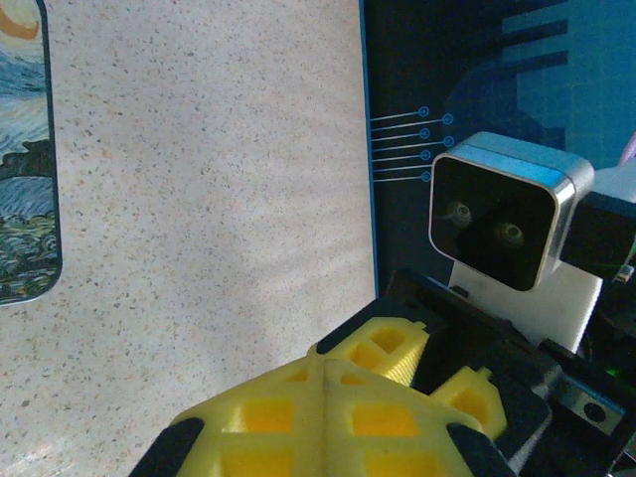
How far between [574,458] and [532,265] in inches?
2.57

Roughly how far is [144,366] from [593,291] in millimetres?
273

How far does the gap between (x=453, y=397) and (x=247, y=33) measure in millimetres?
386

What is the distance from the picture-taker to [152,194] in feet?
0.934

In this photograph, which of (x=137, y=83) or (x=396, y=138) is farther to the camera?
(x=396, y=138)

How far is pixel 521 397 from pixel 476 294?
2.16 inches

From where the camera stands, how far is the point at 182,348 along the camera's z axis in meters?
0.307

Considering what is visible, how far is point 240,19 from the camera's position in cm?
37.6

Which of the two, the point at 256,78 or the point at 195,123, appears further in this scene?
the point at 256,78

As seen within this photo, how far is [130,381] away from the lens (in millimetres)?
266

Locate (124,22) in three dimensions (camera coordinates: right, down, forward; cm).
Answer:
(-13.4, -15.0, 26.6)

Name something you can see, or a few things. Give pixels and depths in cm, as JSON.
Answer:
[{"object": "box", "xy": [23, 149], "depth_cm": 14.6}]

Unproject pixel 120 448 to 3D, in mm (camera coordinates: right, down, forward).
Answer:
(-133, 143, 259)

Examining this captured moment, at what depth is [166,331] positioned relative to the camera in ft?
0.963

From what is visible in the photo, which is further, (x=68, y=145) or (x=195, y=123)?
(x=195, y=123)

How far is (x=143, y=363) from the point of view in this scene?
275mm

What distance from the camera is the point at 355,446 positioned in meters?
0.056

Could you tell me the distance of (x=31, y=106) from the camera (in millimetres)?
149
